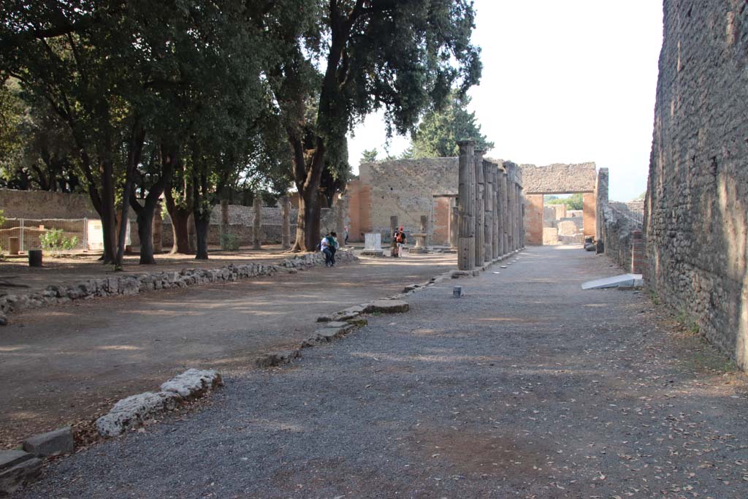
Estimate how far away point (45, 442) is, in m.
3.83
